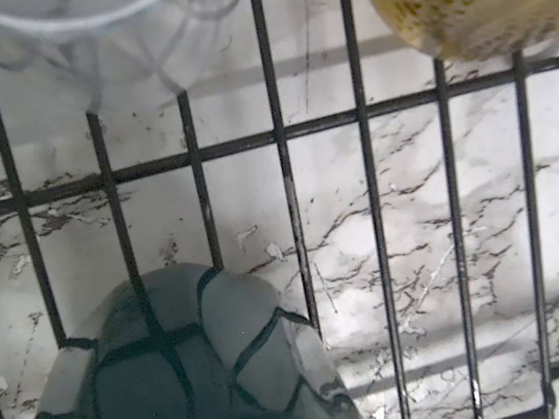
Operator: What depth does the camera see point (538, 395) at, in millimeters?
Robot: The camera is 215 millimeters from point (538, 395).
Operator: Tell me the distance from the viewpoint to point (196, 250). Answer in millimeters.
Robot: Approximately 175 millimeters.
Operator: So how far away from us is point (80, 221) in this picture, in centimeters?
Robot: Point (80, 221) sits about 16.7 centimeters away.
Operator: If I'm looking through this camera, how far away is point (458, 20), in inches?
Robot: I'd say 5.3 inches.
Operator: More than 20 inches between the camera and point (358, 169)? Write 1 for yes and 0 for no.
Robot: 0
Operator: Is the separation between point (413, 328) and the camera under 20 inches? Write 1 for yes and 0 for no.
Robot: 1
